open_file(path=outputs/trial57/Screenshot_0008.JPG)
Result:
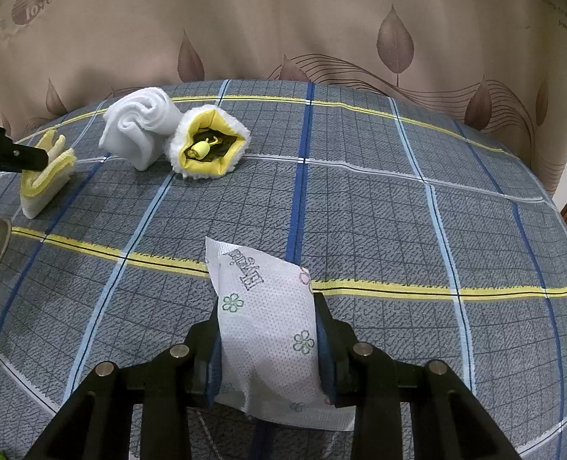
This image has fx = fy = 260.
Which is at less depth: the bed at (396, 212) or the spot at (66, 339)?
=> spot at (66, 339)
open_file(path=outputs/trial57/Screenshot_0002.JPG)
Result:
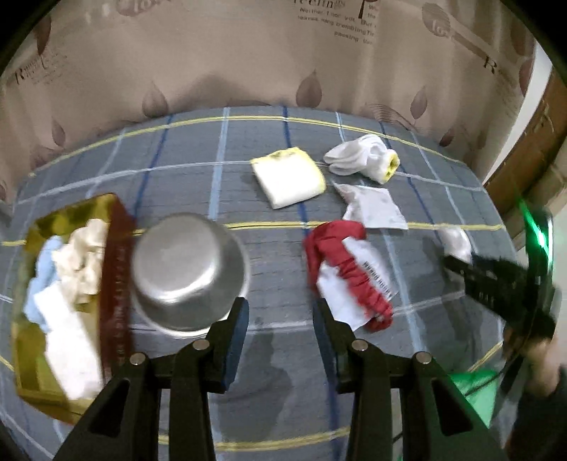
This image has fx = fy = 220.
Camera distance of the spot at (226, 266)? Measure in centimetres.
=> 17.7
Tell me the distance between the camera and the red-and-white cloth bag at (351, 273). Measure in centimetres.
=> 19.4
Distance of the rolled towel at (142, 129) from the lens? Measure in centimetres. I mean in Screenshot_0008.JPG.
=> 15.1
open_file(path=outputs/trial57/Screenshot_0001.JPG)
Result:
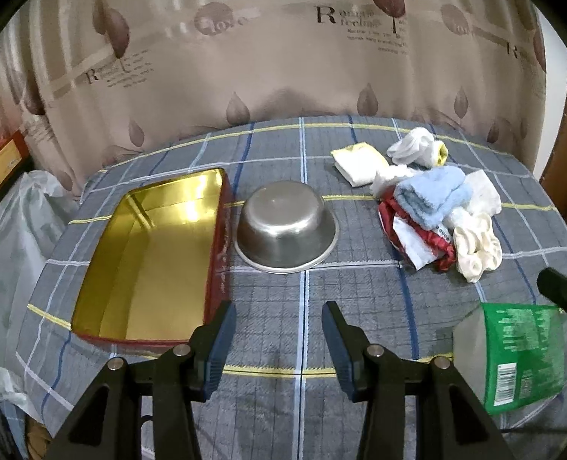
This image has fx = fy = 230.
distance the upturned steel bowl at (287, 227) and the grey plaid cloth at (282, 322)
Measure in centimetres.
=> 9.3
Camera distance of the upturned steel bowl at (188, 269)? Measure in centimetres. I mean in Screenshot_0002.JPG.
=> 16.2
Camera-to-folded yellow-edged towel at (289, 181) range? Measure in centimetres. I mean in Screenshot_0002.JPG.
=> 24.8
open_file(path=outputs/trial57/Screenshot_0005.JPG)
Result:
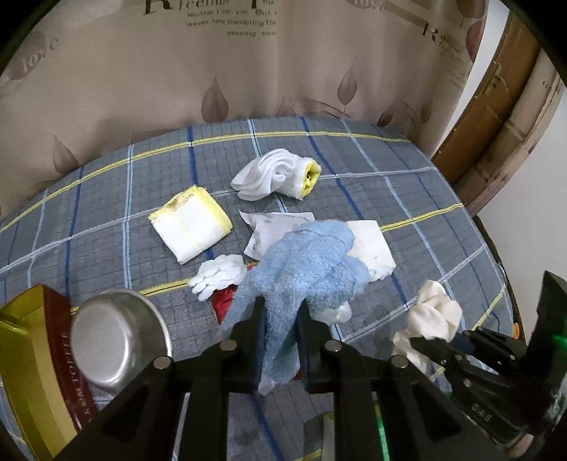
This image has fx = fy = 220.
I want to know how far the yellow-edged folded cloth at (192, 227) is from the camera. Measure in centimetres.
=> 22.1
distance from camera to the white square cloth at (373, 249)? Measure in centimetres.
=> 23.7
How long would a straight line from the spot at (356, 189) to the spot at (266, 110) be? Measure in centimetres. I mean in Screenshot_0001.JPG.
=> 28.0
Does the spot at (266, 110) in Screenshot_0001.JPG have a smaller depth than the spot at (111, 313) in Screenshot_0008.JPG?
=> no
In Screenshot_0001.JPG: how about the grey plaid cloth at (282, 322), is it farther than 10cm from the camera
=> yes
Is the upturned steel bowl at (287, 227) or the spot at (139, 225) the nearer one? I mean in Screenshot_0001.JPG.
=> upturned steel bowl at (287, 227)
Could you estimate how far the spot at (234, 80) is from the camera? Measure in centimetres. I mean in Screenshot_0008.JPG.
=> 28.4
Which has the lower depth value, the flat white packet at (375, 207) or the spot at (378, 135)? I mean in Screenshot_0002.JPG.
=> flat white packet at (375, 207)
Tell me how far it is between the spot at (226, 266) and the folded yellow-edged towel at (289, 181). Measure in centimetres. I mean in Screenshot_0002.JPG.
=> 12.9
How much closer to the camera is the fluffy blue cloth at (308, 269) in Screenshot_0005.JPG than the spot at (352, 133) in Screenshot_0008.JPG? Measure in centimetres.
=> 10.8
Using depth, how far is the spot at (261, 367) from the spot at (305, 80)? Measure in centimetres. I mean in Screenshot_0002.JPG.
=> 43.3
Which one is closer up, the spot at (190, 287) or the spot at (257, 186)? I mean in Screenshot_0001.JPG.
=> spot at (190, 287)
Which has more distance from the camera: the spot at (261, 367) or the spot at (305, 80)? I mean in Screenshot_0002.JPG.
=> spot at (305, 80)
